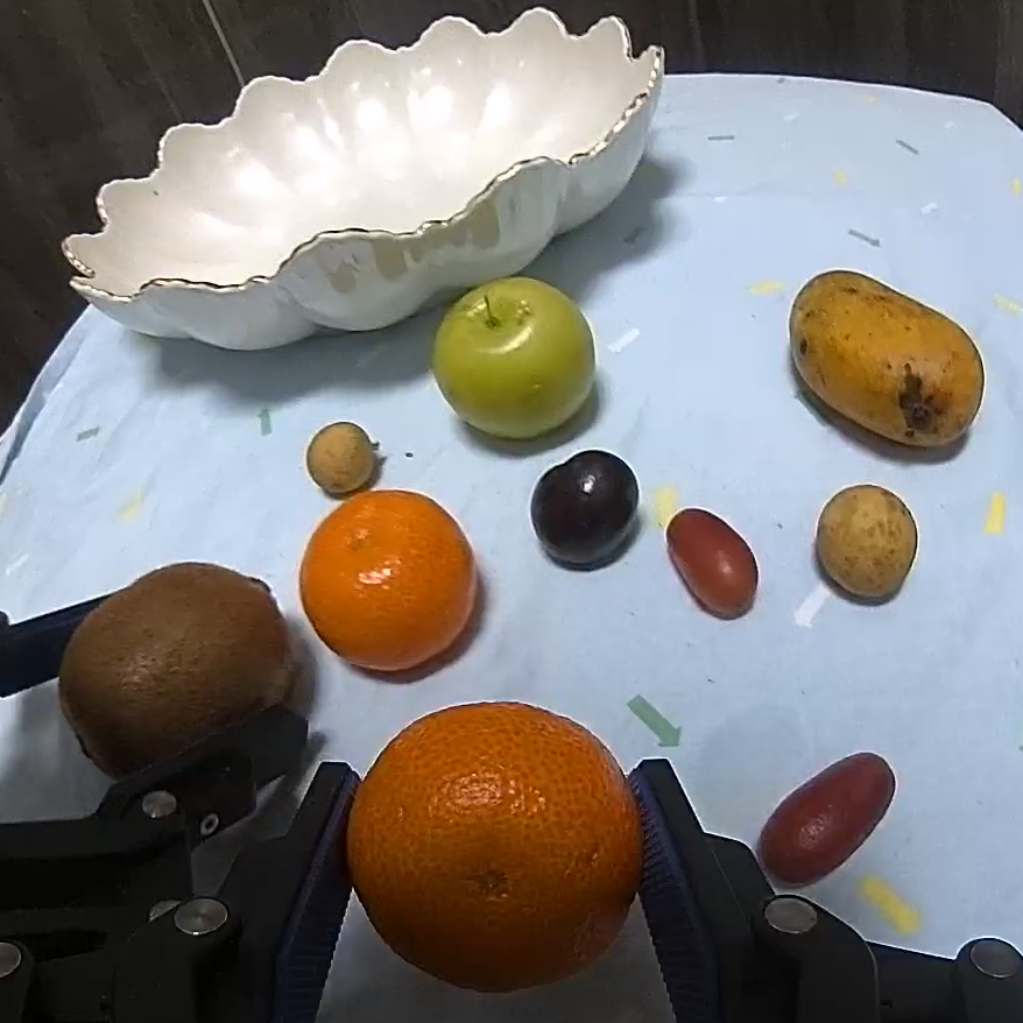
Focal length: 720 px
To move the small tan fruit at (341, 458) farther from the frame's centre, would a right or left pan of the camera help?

right

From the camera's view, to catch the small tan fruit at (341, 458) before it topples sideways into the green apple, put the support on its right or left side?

right

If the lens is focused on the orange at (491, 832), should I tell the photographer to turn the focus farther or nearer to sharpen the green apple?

farther

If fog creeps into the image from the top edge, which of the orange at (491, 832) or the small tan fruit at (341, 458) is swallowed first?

the small tan fruit

